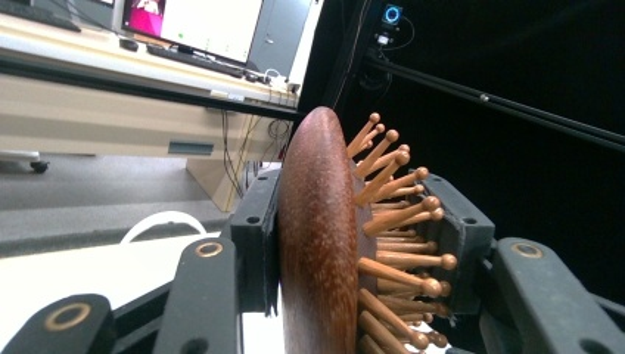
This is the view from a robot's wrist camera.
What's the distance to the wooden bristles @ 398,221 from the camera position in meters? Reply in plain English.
By my estimate, the wooden bristles @ 398,221 are 0.09 m from the camera.

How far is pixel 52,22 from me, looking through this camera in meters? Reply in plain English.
Seen from the camera, pixel 52,22 lies at a depth of 1.19 m.

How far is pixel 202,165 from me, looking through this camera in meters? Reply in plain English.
Looking through the camera, pixel 202,165 is about 1.96 m away.

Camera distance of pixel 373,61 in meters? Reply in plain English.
Pixel 373,61 sits 1.43 m from the camera.

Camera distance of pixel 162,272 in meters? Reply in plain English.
The camera's distance to pixel 162,272 comes out to 0.45 m.

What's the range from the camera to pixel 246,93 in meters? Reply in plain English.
The z-distance from the camera to pixel 246,93 is 1.53 m.

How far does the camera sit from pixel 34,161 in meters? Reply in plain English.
Pixel 34,161 is at a depth of 1.54 m.

